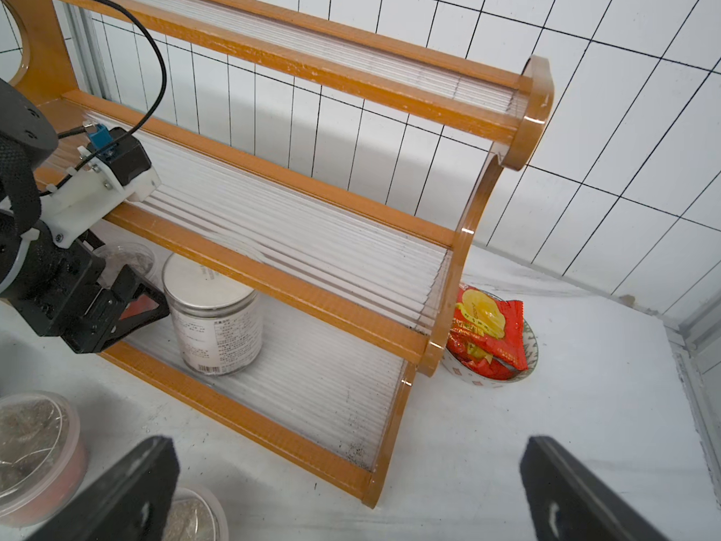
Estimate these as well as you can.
**Question:** What forward advance puts the fingertips level with the white-lidded jar at <214, 306> in mm?
**Answer:** Approximately 184 mm.

**Question:** Are my finger tips less than 200 mm off from the bowl at <10, 468>? Reply YES or NO.
**Answer:** NO.

**Question:** The white-lidded jar at <214, 306>, left or right of the fingertips, and how much in mm?
**Answer:** Left: 114 mm.

